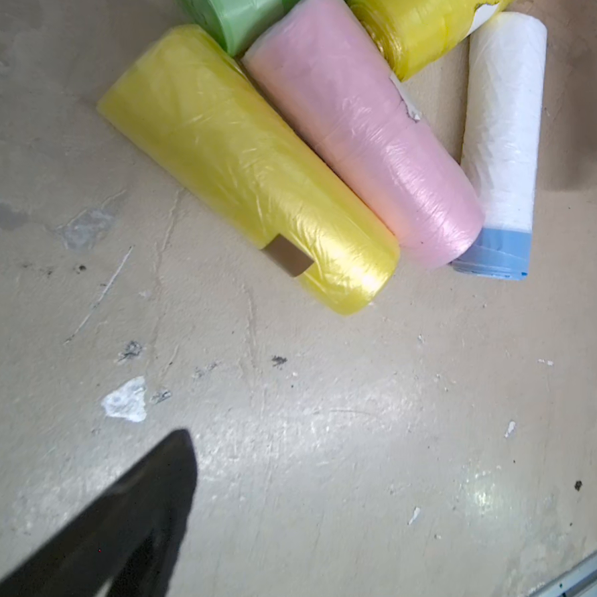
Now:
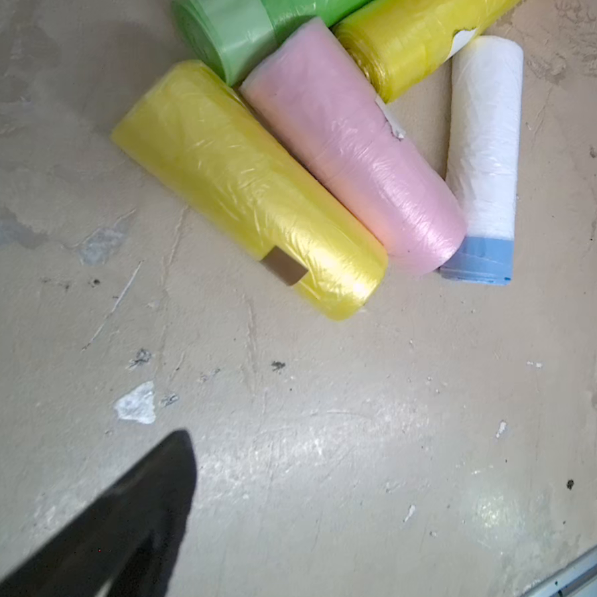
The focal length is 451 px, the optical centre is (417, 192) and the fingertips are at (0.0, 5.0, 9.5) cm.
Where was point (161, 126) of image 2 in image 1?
[154, 98]
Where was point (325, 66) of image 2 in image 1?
[336, 38]
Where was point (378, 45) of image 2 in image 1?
[394, 17]
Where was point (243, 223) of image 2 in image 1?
[244, 207]
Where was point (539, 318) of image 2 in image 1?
[552, 314]
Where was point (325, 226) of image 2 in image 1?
[333, 214]
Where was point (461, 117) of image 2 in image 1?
[479, 100]
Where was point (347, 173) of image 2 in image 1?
[358, 156]
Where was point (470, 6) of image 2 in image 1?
out of view
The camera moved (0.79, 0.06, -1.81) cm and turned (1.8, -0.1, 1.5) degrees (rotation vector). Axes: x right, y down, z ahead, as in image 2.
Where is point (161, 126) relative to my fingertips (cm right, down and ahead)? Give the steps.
Match in image 1: (154, 98)
Lens distortion: small
With the camera's turn undone = (154, 98) rotated by (-1.8, 0.1, -1.5) degrees = (154, 120)
Shift in x = 154 - 161 = -7 px, too small to triangulate
Estimated depth ≈ 18.1 cm
Right of the camera ≈ -10.3 cm
Down from the camera ≈ -2.4 cm
Offset = (right, down, depth) - fingertips = (-10.3, -2.4, 18.1) - (0.0, 5.0, 9.5) = (-10.3, -7.4, 8.6) cm
Between the fingers? no
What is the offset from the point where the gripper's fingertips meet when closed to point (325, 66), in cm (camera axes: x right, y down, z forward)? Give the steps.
Match in image 1: (336, 38)
Lens distortion: small
With the camera's turn undone = (336, 38) rotated by (-1.8, 0.1, -1.5) degrees = (334, 56)
Shift in y = 56 - 66 = -10 px
Pixels from centre = 56 - 192 = -136 px
Depth = (focal length * move down - pixels from centre * move ahead) / shift = (451 * 0.06 - (-136) * (-1.81)) / (-10) = (27.06 - 246.16) / (-10) = -219.1 / (-10) = 21.9 cm
Right of the camera ≈ -4.5 cm
Down from the camera ≈ -5.7 cm
Offset = (right, down, depth) - fingertips = (-4.5, -5.7, 21.9) - (0.0, 5.0, 9.5) = (-4.5, -10.7, 12.4) cm
Between the fingers? no
